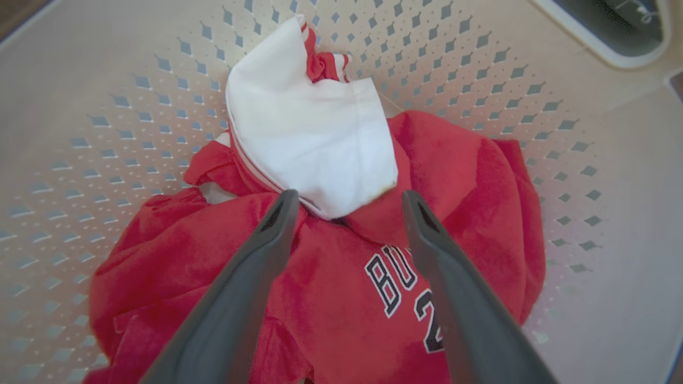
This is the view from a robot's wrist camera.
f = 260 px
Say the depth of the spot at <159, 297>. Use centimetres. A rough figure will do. 13 cm.
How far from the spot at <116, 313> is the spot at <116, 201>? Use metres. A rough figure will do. 0.06 m.
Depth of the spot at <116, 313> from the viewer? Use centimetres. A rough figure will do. 13 cm.
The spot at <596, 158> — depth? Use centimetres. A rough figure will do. 12 cm.
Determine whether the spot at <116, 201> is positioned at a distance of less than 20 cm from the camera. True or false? True.
